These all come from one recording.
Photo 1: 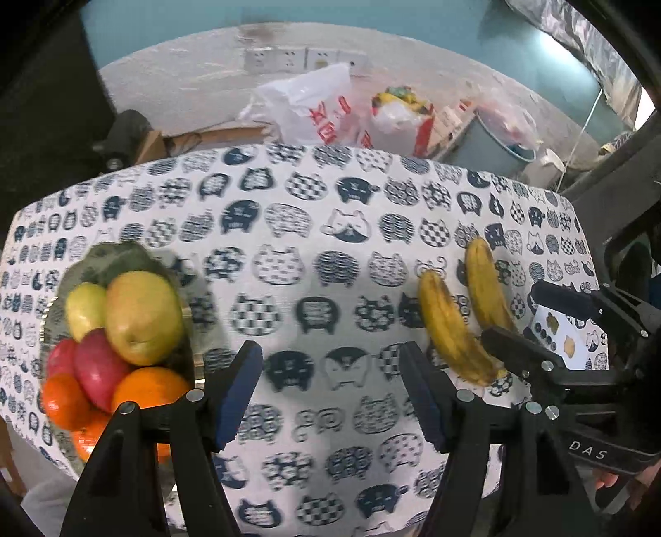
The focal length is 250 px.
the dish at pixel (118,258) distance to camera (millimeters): 180
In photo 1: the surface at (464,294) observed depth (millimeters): 251
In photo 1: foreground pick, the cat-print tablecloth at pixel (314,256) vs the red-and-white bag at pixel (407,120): cat-print tablecloth
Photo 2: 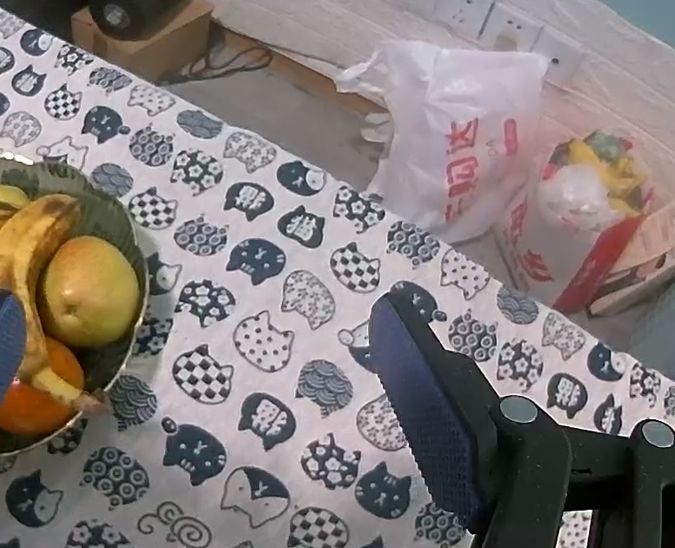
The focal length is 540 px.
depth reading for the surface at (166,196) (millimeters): 408
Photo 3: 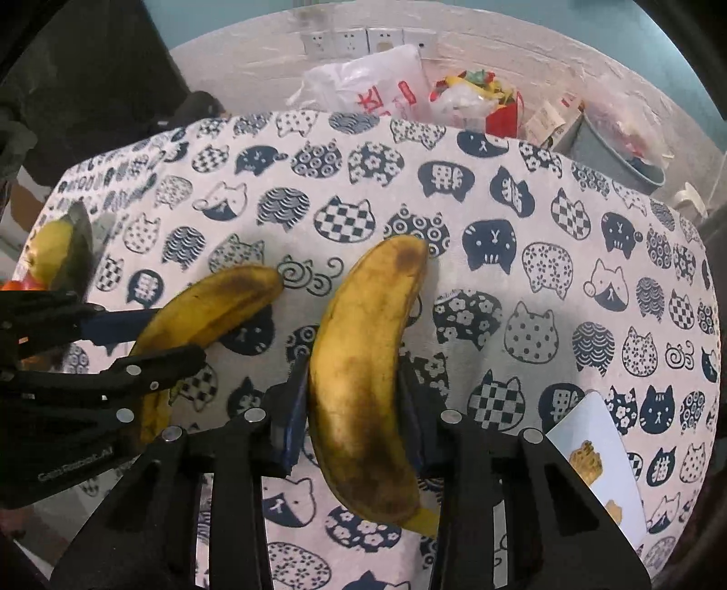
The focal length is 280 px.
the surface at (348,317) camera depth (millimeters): 109
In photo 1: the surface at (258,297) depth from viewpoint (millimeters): 200
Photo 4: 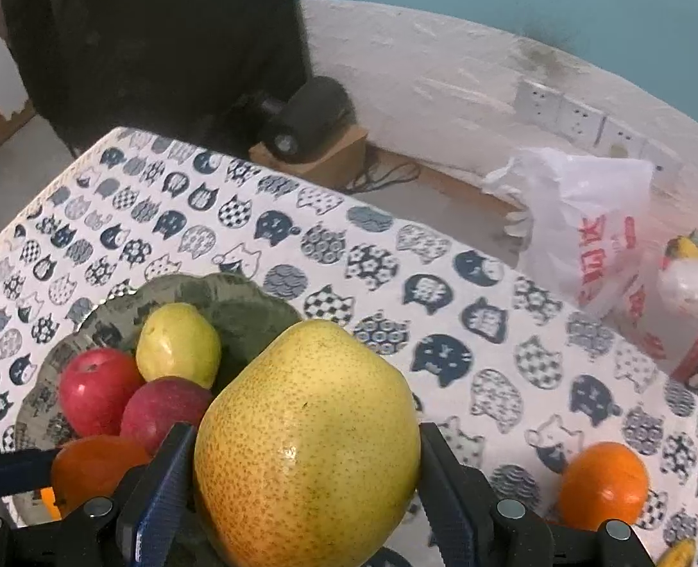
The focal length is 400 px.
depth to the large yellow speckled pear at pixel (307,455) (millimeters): 77
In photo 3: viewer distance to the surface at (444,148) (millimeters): 176
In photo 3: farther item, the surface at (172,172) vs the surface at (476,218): surface at (172,172)
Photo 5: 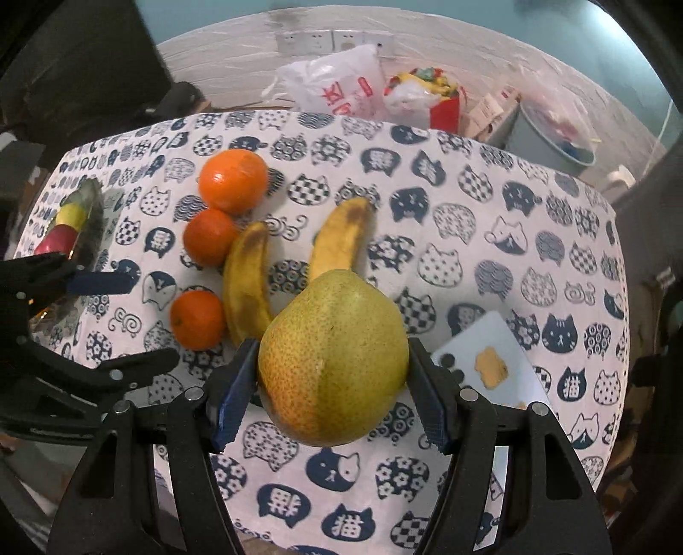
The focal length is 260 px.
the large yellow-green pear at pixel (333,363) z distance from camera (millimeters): 81
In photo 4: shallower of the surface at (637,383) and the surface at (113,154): surface at (637,383)
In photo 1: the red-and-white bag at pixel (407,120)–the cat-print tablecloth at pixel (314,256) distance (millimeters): 477
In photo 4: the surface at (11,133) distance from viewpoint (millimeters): 1634
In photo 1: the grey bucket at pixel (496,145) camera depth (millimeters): 526
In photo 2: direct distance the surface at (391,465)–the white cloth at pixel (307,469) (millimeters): 60
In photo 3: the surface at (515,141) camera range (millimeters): 164
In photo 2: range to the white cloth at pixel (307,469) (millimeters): 342
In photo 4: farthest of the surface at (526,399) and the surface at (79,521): surface at (526,399)
